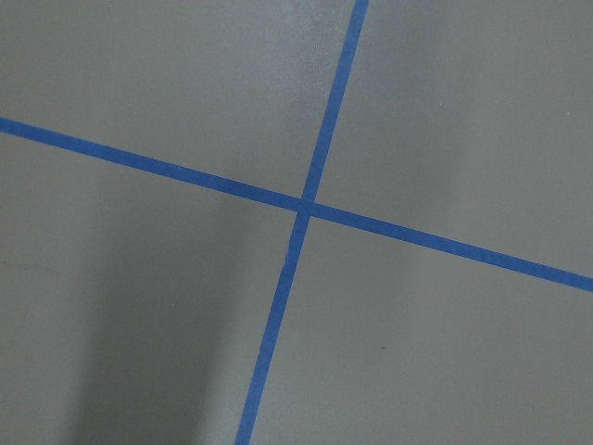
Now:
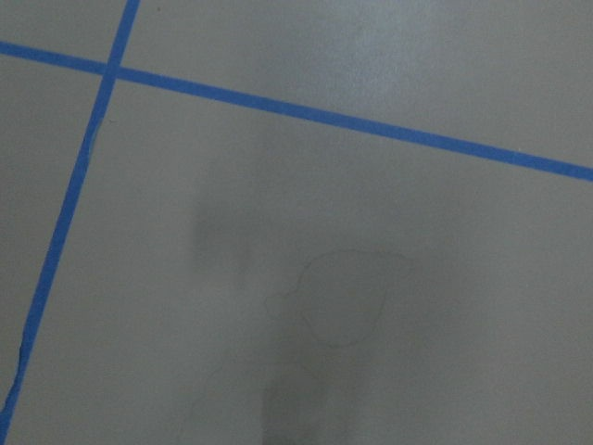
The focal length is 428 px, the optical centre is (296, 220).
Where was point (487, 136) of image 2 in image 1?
[150, 148]
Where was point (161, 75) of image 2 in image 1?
out of view
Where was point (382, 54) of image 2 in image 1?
[49, 55]
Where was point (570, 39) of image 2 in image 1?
[248, 50]
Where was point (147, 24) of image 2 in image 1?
out of view
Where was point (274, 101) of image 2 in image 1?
out of view
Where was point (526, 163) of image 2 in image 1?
[187, 177]
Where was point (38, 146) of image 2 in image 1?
out of view
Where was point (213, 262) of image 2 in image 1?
out of view
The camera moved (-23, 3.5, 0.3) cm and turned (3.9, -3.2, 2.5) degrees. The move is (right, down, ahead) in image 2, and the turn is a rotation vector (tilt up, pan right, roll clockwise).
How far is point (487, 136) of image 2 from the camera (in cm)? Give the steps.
In image 1: (150, 148)
Lens distortion: small
Corrected for the turn = (150, 148) rotated by (-3.9, 3.2, -2.5) degrees = (175, 184)
Disparity in x = 175 - 487 = -312 px
Pixels from centre = 175 - 296 = -121 px
Depth = (focal length · move right - pixels from centre · move ahead) / disparity = (428 · (-23) - (-121) · 0.3) / (-312) = (-9844 - (-36.3)) / (-312) = -9807.7 / (-312) = 31.4 cm
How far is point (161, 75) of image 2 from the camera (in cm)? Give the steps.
In image 1: out of view, so can't triangulate
Depth ≈ 31.8 cm
